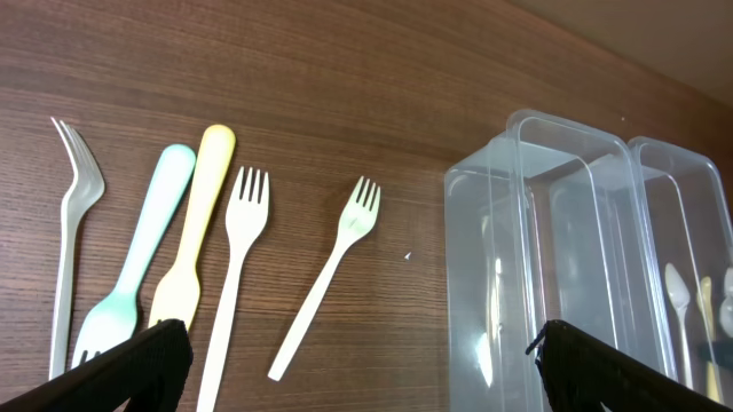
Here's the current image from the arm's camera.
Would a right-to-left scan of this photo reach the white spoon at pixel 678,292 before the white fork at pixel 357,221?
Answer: yes
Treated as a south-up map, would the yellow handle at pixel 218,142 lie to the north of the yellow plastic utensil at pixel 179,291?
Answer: no
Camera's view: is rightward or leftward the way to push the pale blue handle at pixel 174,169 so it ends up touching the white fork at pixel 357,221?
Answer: rightward
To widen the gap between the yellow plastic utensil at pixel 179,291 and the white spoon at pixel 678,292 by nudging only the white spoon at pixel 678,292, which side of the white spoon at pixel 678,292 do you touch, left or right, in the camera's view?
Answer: left
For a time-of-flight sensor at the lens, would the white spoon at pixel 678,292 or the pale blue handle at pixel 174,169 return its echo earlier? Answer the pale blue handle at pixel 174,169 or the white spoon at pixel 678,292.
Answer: the pale blue handle
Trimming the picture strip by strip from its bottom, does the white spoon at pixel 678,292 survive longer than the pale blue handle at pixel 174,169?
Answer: no
